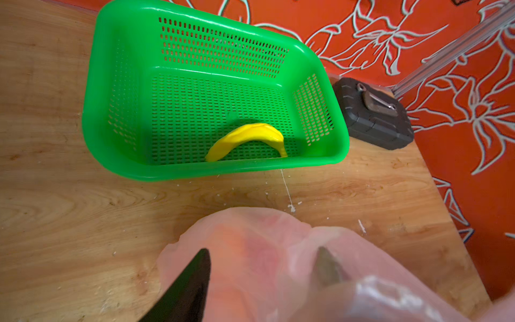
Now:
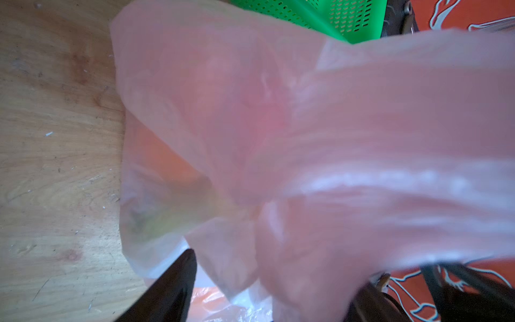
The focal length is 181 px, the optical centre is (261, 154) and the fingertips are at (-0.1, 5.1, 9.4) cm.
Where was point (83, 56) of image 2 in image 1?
[143, 271]
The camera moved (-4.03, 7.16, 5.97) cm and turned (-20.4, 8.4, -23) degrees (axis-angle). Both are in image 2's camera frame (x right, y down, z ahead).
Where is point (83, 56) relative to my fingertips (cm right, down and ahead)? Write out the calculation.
Same point in image 1: (143, 271)
Lens distortion: small, but non-square pixels can throw off triangulation
Depth ~ 16.8 cm
Right of the camera ~ -16.6 cm
Down from the camera ~ -8.6 cm
From the fingertips = (right, down, depth) - fingertips = (-16.6, -8.6, 16.8) - (-0.1, 5.1, 9.4) = (-16.5, -13.7, 7.4) cm
Would the fingertips close on that exact spot? no
